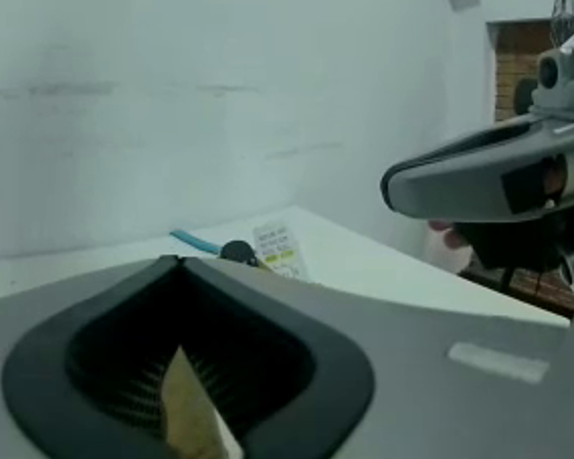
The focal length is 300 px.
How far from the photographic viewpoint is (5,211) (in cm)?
33.2

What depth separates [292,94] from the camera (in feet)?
2.120

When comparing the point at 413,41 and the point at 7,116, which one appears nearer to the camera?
the point at 7,116

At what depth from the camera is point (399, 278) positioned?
0.531 metres

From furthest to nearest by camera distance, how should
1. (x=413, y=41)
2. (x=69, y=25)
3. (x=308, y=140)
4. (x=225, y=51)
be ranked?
(x=413, y=41) > (x=308, y=140) > (x=225, y=51) > (x=69, y=25)

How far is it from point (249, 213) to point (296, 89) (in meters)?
0.295

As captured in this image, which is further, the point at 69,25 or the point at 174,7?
the point at 174,7

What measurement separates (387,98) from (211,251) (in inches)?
29.79

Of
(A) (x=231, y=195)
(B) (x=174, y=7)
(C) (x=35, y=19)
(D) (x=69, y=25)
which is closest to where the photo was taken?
(C) (x=35, y=19)

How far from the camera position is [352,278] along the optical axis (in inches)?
20.38

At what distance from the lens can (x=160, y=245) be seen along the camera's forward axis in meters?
0.525

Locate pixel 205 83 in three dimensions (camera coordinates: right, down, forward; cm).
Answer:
(-13.5, -25.4, 48.5)

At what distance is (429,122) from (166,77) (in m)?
1.171

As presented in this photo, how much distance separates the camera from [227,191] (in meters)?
0.618

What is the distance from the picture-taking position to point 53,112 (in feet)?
1.062

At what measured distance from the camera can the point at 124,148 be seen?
16.86 inches

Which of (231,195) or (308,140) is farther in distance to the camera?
(308,140)

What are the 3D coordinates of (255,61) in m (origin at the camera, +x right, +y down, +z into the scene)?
(-0.046, -0.324, 0.544)

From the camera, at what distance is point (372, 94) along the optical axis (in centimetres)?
88.3

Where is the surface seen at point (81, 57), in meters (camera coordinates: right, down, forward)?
(-0.286, -0.236, 0.317)

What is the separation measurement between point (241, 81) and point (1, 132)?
0.437 m

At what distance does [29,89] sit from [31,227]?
0.219 metres

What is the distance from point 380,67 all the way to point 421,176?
870 millimetres
